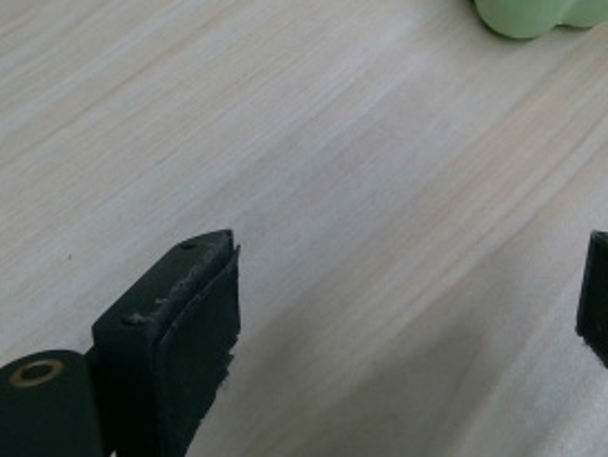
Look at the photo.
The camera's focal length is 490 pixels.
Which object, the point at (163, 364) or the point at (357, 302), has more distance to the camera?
The point at (357, 302), I'd say.

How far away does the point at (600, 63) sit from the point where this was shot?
That's 14.5 cm.

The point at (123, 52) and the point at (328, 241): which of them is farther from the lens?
The point at (123, 52) is farther.

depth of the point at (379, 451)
Depth: 11.5 cm.

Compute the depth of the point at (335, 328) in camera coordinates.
12.5 cm.

